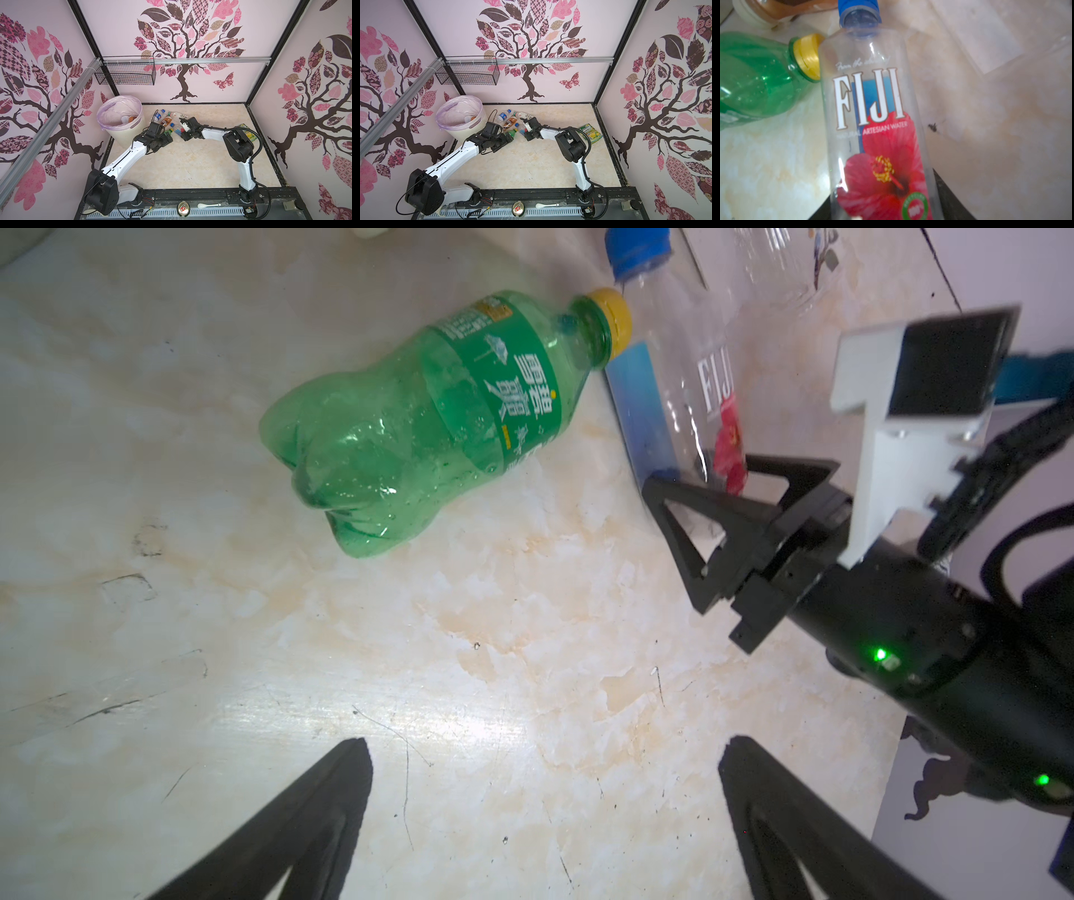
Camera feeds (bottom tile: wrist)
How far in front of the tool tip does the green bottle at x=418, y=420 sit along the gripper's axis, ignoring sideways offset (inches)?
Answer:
about 2.9 in
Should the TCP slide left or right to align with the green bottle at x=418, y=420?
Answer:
left
